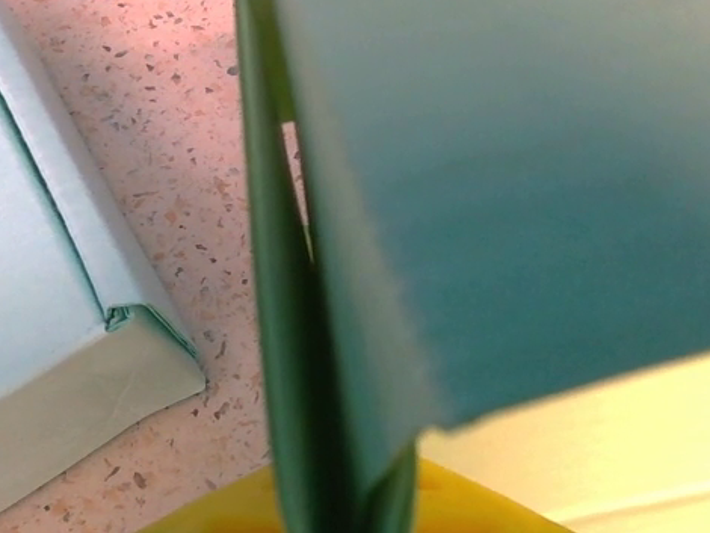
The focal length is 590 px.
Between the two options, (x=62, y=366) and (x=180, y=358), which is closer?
(x=62, y=366)

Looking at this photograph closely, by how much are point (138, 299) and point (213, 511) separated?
0.037m

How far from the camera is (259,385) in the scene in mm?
131

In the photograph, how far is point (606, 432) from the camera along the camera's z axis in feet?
0.414

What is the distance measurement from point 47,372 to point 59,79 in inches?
3.93

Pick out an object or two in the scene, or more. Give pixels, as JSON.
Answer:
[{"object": "doubled-over green wall", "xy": [316, 364]}]

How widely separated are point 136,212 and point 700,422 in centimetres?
13.8

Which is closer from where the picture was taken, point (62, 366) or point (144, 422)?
point (62, 366)

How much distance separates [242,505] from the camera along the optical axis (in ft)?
0.237

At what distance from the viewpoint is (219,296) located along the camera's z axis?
137 millimetres

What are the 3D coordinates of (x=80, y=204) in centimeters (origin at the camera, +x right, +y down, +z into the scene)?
(-4.6, -1.0, 9.9)

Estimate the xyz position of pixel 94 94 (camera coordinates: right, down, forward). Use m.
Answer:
(-0.069, -0.046, 0.155)

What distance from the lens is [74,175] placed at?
0.100 meters

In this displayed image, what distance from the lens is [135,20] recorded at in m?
0.163

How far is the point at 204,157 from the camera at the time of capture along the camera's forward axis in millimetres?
149

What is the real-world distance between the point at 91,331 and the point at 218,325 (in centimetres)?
4.5

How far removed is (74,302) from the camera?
0.093m

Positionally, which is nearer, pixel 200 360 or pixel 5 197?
pixel 5 197
